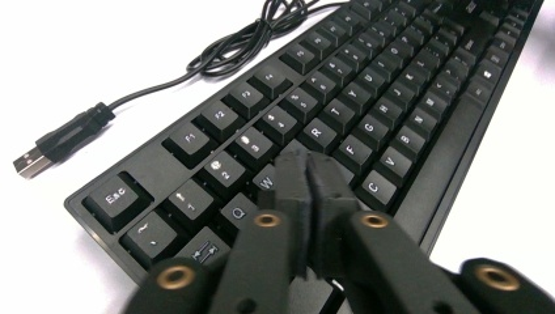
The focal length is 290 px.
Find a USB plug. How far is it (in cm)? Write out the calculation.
Pixel: (64, 140)
Endpoints: (57, 130), (71, 152)
Span in the image = sqrt((71 - 57)^2 + (152 - 130)^2) = 26 px
Actual span: about 1.2 cm
Depth = focal length * actual span / span in the image = 290 * 1.2 / 26 = 13.4 cm
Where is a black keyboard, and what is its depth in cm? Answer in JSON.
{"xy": [376, 92], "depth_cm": 16.8}
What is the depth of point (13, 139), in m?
0.14
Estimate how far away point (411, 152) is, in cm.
14.8
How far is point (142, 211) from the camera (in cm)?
11.3
